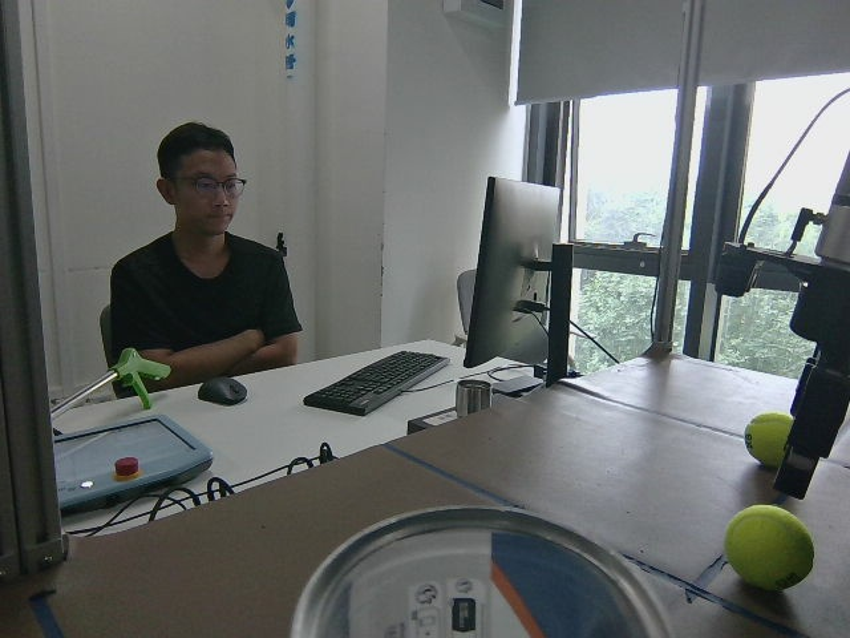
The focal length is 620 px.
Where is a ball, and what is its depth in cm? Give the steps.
Position in the image: (768, 545)
Opposite edges: (740, 576), (797, 518)
Size in the image = sqrt((797 - 740)^2 + (576 - 518)^2) = 81 px
True size: about 6.6 cm
Depth = focal length * true size / size in the image = 620 * 6.6 / 81 = 50.5 cm
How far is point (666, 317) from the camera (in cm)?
131.1
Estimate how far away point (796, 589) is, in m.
0.52
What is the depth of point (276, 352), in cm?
166.1
